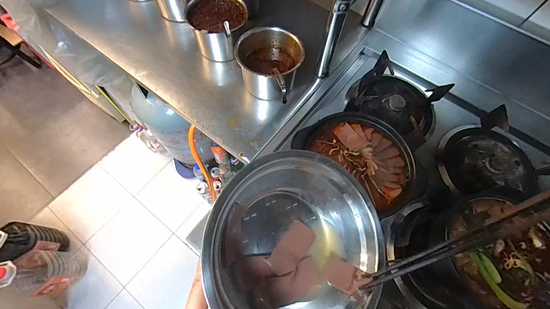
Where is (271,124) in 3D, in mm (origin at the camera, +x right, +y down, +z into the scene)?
(-8, -74, 621)

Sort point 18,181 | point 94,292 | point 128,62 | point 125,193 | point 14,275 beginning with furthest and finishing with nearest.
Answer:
point 18,181 > point 125,193 > point 94,292 > point 14,275 > point 128,62

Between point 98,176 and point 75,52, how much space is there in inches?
27.00

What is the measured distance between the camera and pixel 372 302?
0.263 meters

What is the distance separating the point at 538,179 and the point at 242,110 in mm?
676

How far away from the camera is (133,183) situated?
1.358 metres

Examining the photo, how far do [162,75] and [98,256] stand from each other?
3.264 feet

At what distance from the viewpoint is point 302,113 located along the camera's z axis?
24.86 inches

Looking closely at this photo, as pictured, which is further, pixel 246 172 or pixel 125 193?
pixel 125 193

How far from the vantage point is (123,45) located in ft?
2.292

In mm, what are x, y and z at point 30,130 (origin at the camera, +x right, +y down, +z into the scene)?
(-1559, -154, 1622)

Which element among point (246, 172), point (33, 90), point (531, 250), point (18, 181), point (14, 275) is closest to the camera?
point (246, 172)

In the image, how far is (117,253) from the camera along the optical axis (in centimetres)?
118.1

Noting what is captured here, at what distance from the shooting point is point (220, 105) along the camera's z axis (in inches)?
24.85

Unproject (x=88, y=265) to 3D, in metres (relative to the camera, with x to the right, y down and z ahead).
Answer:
(-0.843, 0.505, 1.152)

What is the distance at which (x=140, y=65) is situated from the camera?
0.669 metres

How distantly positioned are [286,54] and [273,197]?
1.501 ft

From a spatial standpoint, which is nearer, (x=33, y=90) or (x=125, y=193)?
(x=125, y=193)

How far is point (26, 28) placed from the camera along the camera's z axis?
30.56 inches

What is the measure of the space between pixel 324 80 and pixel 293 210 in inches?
18.23

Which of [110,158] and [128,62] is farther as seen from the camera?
[110,158]

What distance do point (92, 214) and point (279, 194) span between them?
1371 millimetres

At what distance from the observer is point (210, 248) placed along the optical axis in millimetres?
217
